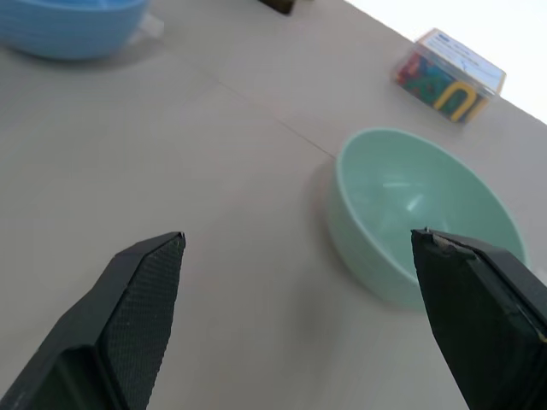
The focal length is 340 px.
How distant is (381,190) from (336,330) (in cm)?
11.7

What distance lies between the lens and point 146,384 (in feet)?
0.23

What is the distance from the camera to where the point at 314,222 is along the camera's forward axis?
0.25 m

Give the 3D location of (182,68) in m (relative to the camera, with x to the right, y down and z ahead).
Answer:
(-0.078, -0.123, 0.303)

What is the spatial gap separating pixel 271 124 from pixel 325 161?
0.191 ft

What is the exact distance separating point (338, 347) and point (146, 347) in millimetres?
139

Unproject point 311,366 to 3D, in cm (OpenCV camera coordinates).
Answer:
(2.2, 8.4, 17.4)

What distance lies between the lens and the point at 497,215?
235 millimetres

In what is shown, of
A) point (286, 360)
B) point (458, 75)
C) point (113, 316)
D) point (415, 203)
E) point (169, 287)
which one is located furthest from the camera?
point (458, 75)

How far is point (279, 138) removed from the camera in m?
0.29

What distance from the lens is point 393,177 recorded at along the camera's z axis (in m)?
0.26

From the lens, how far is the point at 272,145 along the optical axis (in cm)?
28.1

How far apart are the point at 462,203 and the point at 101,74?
0.29 meters

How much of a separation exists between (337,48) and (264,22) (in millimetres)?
110

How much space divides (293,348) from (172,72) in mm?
246

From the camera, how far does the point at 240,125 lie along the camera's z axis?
28.4 centimetres

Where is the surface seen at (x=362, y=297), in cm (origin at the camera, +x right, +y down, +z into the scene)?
(6.0, 6.0, 21.6)

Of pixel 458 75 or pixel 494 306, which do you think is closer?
pixel 494 306

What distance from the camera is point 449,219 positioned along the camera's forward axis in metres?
0.25

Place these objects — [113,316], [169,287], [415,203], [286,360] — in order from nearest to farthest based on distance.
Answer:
[113,316], [169,287], [286,360], [415,203]

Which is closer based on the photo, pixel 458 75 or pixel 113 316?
pixel 113 316

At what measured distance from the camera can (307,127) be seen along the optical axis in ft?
1.03
